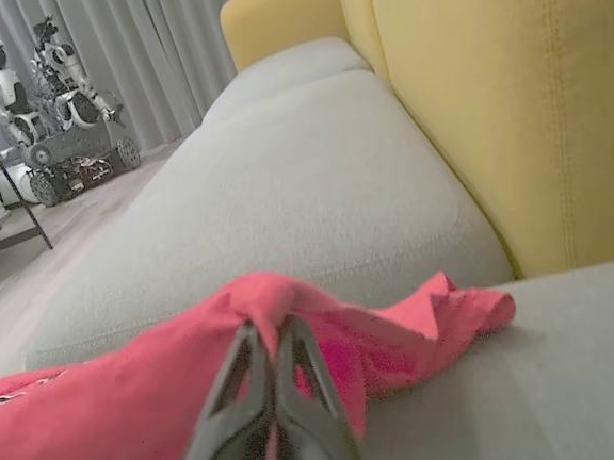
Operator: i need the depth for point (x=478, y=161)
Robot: Approx. 0.594 m.
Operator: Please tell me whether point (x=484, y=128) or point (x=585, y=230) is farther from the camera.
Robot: Point (x=484, y=128).
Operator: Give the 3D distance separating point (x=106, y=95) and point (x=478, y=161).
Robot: Approx. 3.273 m.
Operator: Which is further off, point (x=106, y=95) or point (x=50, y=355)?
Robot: Point (x=106, y=95).
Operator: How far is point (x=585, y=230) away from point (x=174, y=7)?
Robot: Approx. 3.501 m.
